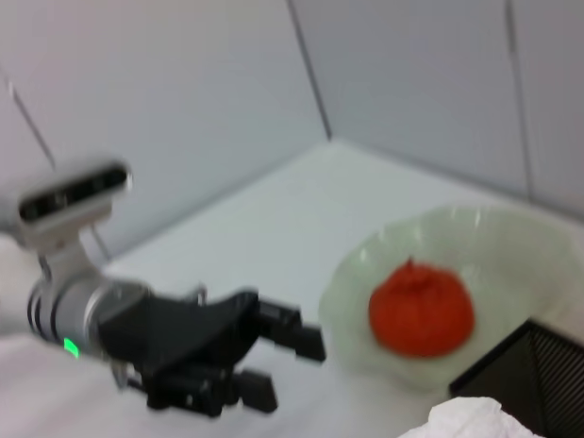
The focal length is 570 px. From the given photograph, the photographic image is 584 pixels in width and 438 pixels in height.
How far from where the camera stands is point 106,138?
2.690 ft

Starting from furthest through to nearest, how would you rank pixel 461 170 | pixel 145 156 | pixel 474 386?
1. pixel 145 156
2. pixel 461 170
3. pixel 474 386

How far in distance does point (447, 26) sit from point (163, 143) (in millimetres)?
445

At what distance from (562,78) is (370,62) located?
29.0cm

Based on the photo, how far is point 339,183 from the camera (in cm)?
83.5

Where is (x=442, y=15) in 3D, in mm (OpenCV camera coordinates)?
(157, -212, 600)

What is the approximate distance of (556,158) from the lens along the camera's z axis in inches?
22.26

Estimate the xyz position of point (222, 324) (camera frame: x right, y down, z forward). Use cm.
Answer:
(-4.2, 6.3, 34.2)

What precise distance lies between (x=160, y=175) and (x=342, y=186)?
0.276m

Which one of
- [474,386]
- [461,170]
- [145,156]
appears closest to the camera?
[474,386]

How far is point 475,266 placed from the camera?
551 millimetres

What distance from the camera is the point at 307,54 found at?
886mm

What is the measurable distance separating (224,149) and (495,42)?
1.511 ft

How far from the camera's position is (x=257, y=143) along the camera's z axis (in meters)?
0.918

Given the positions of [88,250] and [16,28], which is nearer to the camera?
[16,28]

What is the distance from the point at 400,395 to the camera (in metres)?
0.478

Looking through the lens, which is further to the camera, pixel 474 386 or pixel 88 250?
pixel 88 250

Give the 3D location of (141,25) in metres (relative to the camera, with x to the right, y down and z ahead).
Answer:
(-0.205, -0.264, 0.785)

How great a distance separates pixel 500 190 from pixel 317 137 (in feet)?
1.227

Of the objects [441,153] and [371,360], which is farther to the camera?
[441,153]

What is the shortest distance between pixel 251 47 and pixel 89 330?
59.8 cm

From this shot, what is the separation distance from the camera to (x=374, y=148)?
0.853 meters

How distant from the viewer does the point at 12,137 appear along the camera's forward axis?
0.768m
